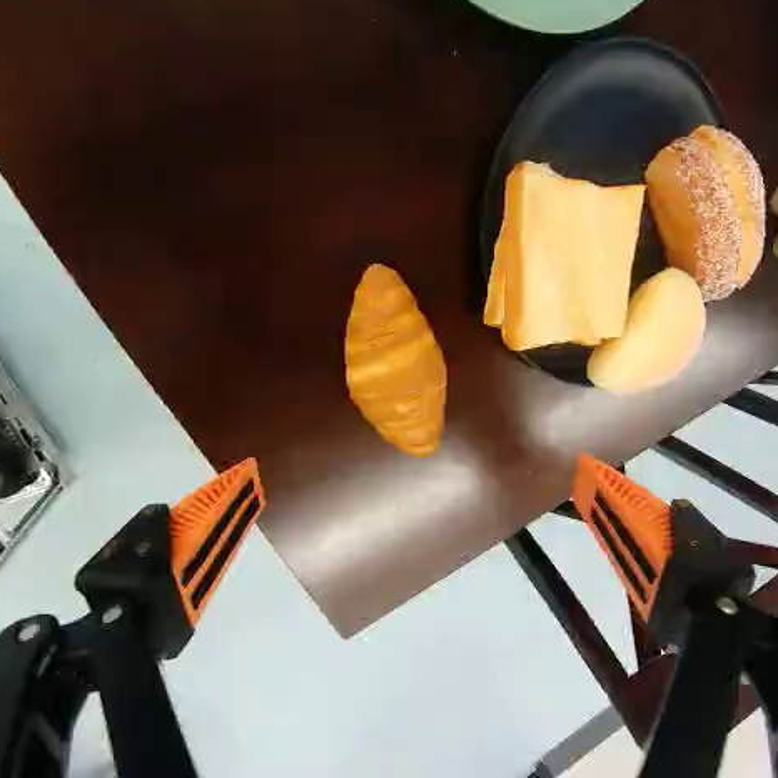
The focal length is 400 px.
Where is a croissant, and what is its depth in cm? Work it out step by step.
Pixel: (394, 361)
Edge pixels: (395, 271), (395, 446)
Apparent size = 446 - 271 = 175 px
Actual size ≈ 12.1 cm
Depth = focal length × actual size / apparent size = 400 × 12.1 / 175 = 27.7 cm
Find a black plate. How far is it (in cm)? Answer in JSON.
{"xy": [591, 102], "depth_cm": 28.3}
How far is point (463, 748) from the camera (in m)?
1.771
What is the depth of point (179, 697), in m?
1.231
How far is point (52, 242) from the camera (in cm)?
20.9
